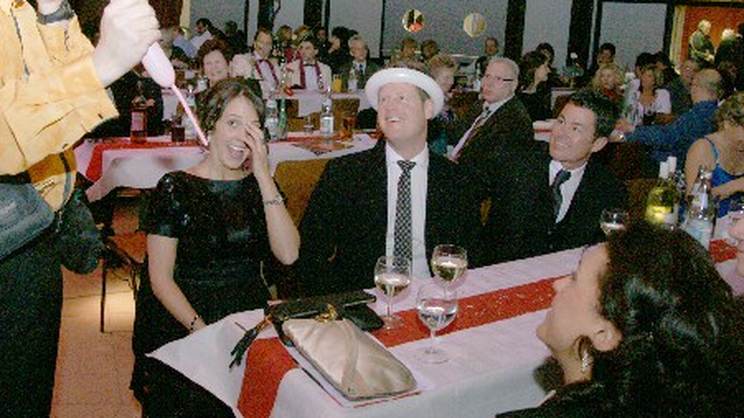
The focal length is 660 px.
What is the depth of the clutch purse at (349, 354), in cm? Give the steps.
Edges: (282, 324), (416, 388)
Physical size ≈ 29.6 cm
Apparent size = √((416 - 282)² + (388 - 324)²) = 148 px
Distance from the camera = focal length × physical size / apparent size = 660 × 29.6 / 148 = 132.0 cm
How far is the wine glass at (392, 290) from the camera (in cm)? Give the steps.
Edges: (383, 256), (397, 326)
Physical size ≈ 17.0 cm
Apparent size = √((397 - 383)² + (326 - 256)²) = 71 px
Distance from the camera = focal length × physical size / apparent size = 660 × 17.0 / 71 = 158.0 cm
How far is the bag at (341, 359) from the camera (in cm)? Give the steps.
Edges: (282, 324), (417, 387)
Physical size ≈ 29.6 cm
Apparent size = √((417 - 282)² + (387 - 324)²) = 149 px
Distance from the camera = focal length × physical size / apparent size = 660 × 29.6 / 149 = 131.1 cm
